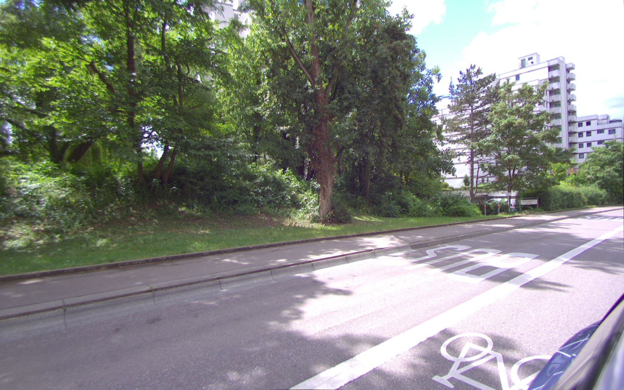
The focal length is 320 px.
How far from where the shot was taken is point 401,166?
21.0 m

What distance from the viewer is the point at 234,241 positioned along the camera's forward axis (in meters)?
8.27

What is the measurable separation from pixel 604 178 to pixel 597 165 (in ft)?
5.91

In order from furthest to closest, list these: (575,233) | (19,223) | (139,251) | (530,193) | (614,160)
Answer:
(614,160) > (530,193) > (575,233) > (19,223) > (139,251)

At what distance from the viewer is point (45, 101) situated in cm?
1745

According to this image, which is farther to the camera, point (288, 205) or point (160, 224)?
point (288, 205)

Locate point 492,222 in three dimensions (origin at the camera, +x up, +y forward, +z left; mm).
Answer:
(-1395, 14904, -8531)

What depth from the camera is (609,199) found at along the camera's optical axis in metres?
40.3

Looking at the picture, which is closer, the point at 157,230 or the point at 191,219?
the point at 157,230

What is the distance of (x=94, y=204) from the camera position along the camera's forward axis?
11.0 metres

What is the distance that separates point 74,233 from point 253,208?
619cm

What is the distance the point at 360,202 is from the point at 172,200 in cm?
1044

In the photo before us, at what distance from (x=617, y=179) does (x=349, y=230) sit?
142 feet

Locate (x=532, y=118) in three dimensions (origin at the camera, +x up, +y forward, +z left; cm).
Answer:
(512, 2357, -1639)

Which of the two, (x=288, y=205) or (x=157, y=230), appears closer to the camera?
(x=157, y=230)

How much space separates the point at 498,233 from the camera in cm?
1214

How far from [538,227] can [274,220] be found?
37.2 feet

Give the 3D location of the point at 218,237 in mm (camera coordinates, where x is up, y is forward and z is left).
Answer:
(-1224, 8953, 2475)

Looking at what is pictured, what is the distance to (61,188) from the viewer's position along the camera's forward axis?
11315 millimetres

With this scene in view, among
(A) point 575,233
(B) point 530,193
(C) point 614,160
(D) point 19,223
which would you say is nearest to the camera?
(D) point 19,223

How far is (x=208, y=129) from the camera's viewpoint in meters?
14.1

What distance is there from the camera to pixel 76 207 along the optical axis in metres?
10.6

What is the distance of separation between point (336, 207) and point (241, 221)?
12.7 feet
